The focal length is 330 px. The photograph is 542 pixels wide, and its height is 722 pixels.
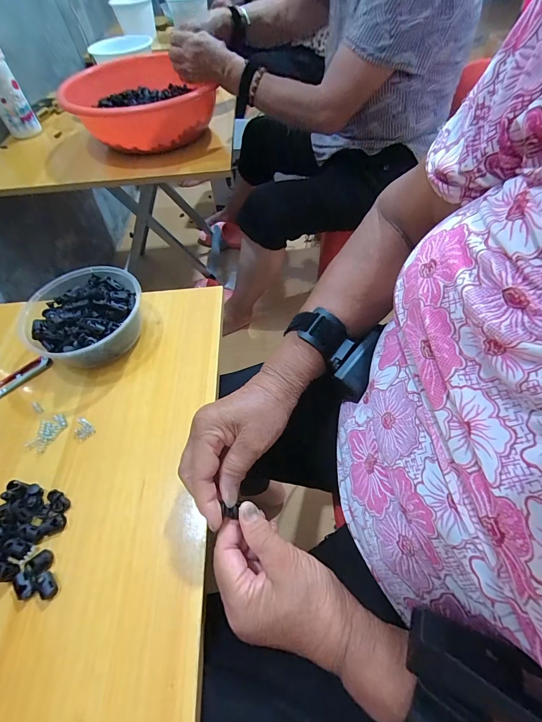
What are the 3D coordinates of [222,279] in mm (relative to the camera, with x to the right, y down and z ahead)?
(-169, -283, 1153)

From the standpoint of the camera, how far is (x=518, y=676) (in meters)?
0.174

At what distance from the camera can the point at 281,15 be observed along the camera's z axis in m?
0.770

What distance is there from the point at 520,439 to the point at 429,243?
0.125 m

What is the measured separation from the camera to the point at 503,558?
15.8 cm

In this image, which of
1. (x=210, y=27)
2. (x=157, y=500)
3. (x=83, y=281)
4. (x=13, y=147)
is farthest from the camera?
(x=13, y=147)

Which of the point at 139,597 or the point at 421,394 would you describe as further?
the point at 139,597

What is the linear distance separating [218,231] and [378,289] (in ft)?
3.614

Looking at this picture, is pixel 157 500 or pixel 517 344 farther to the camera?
pixel 157 500

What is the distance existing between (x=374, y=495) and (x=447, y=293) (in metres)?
0.155

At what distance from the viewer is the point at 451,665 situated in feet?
0.585

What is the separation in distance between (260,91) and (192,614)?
834 millimetres

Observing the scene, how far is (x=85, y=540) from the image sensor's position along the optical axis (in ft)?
1.006

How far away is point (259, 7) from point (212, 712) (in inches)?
46.72

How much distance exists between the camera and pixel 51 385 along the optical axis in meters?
0.405

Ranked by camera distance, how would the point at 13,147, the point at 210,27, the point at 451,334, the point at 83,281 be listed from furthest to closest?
the point at 13,147 → the point at 210,27 → the point at 83,281 → the point at 451,334

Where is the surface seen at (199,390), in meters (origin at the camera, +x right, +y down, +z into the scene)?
(-0.083, 0.034, 0.387)

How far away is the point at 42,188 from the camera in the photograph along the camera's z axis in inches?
27.20

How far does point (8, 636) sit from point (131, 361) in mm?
270

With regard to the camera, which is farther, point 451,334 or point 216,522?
point 216,522

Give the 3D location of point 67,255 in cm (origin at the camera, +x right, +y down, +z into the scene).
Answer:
(-66.7, -34.5, 108.9)

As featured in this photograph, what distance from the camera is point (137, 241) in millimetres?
1272

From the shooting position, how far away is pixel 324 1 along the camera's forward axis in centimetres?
79.3
